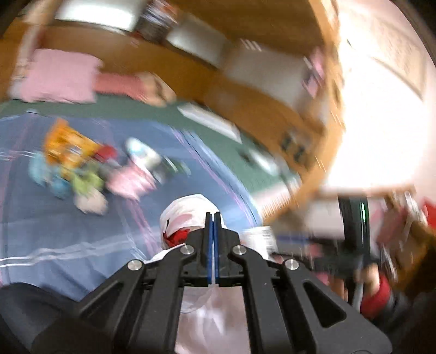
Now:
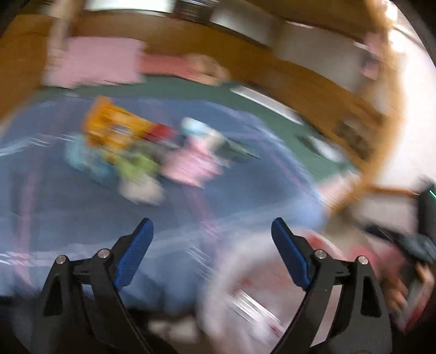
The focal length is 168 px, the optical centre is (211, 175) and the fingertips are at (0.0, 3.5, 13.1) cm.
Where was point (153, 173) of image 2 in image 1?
[99, 188]
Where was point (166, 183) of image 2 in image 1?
[110, 196]
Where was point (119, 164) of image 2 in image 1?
[72, 179]
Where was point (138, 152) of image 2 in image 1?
[87, 170]
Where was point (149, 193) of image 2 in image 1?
[96, 204]
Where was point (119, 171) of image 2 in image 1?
[72, 186]
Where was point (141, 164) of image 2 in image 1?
[89, 179]
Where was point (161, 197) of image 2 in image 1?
[105, 208]
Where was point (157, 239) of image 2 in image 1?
[104, 242]
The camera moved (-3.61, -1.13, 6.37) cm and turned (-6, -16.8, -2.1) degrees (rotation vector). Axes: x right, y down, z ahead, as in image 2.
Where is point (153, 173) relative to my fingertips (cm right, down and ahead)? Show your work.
Same point in image 1: (99, 188)
Lens distortion: too large to triangulate
Depth by eye ≈ 31.0 cm
Right of the camera ≈ -11.2 cm
Down from the camera ≈ -0.3 cm
Offset = (right, down, depth) - fingertips = (-11.2, -0.3, 31.0) - (0.0, 3.5, 13.1) = (-11.2, -3.8, 17.9) cm
Between the fingers? no
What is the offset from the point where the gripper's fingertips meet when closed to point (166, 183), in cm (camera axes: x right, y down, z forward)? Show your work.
Same point in image 1: (110, 196)
Lens distortion: too large to triangulate
Depth by eye ≈ 31.8 cm
Right of the camera ≈ -8.7 cm
Down from the camera ≈ 1.5 cm
Offset = (right, down, depth) - fingertips = (-8.7, 1.5, 31.8) - (0.0, 3.5, 13.1) = (-8.7, -2.0, 18.7) cm
Between the fingers? no
